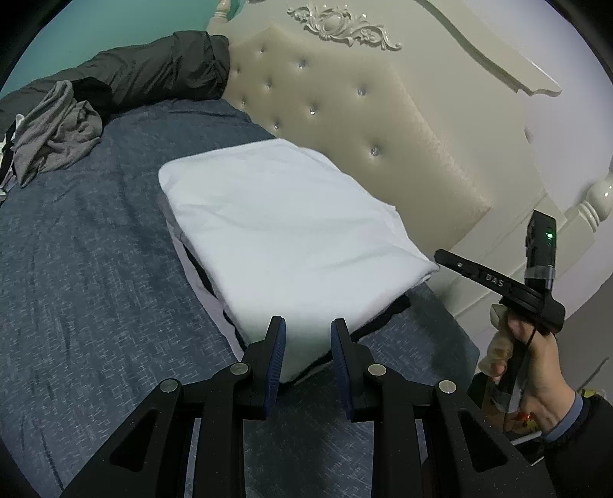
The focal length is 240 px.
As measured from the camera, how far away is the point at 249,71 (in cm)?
54.2

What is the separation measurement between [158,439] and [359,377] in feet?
0.219

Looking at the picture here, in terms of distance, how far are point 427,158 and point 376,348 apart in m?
0.335

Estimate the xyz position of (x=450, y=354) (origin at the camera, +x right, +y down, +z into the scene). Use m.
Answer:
(0.254, 0.155, 0.341)

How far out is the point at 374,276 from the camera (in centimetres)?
17.1

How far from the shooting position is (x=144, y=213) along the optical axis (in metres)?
0.334

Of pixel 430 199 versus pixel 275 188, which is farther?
pixel 430 199

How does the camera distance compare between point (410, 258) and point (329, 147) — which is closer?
point (410, 258)

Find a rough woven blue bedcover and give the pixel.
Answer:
(96,267)

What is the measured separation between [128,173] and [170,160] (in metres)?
0.100

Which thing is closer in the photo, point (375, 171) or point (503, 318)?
point (503, 318)

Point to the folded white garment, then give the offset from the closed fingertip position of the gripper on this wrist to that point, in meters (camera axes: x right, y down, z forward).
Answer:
[276,221], offset (-0.024, -0.073, 0.075)

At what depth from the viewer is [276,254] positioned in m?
0.167

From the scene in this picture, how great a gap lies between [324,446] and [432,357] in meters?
0.223

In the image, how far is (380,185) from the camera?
0.446 meters

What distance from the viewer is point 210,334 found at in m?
0.262

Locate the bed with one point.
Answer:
(77, 267)

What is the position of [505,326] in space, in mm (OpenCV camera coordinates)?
(204, 61, 173)

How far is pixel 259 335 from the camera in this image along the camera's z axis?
12.7 cm

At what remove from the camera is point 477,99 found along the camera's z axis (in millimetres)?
249
